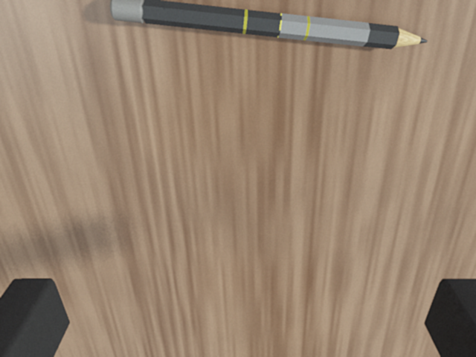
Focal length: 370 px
hand lined up w/ point [422, 183] to within 0.05 metres? (Y/N)

N

Is the pencil at [262, 23] still farther away than 0.032 metres along the line the tool tip is pointing? (Y/N)

Y

How much more must the gripper move forward for its fingers to be level with point [422, 183]? Report lengths in meters. Number only.

0.076

State the distance between the gripper fingertips and point [242, 105]. Report lengths in meters. Number only.

0.083

Alignment to the pencil at [262, 23], two components please: lateral and vertical. Report lengths in meters. Number only. Count right and down as positive.

+0.006, -0.066

Point [465, 233] sits on which side of the fingers, left or right?

right

If the end effector travels 0.2 metres straight along where it's pointed, does it stop short of point [465, 233]? (Y/N)

N

